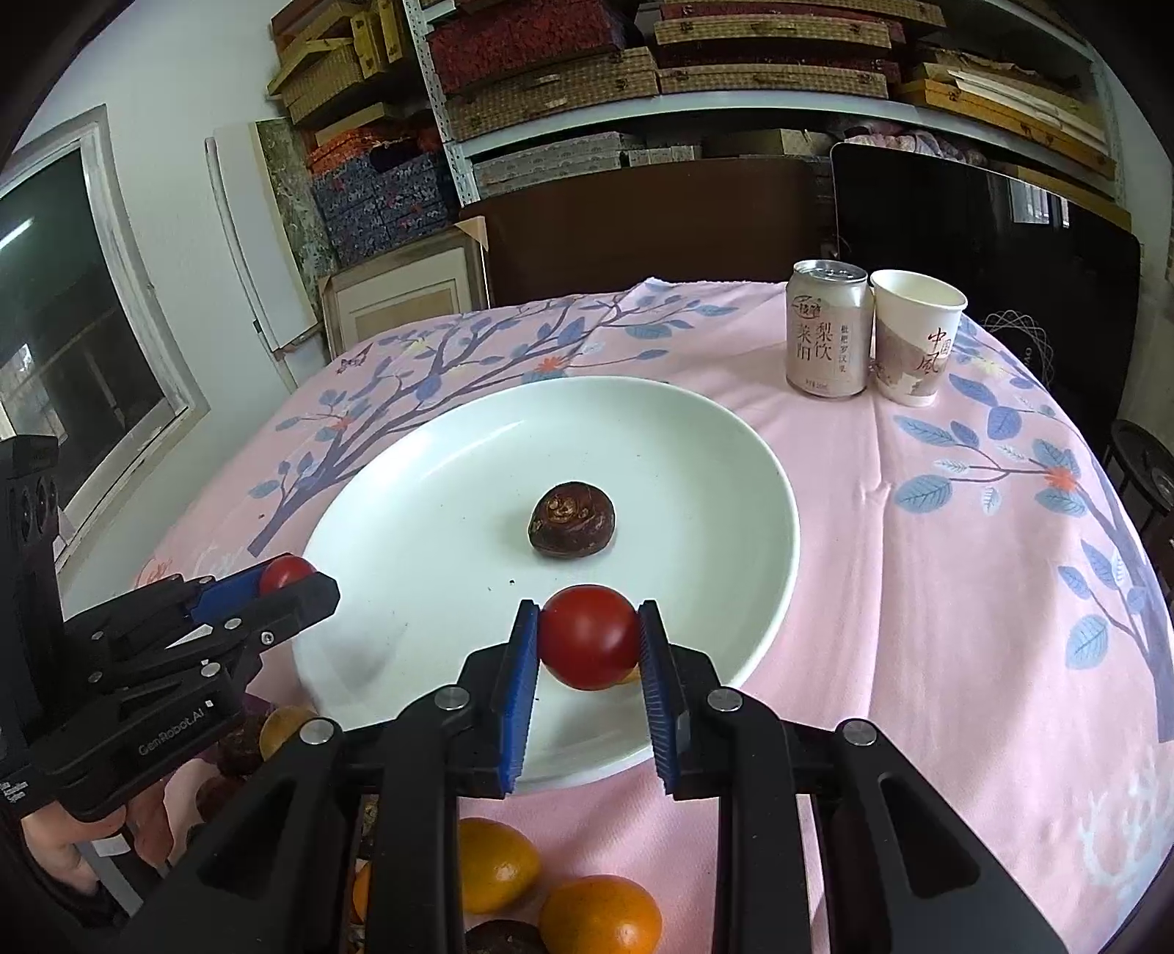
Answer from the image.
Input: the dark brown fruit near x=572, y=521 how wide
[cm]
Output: approx. 4.1 centimetres
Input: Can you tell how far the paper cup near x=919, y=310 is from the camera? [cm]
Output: approx. 20.7 centimetres
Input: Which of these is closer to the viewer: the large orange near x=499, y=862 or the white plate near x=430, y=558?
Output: the large orange
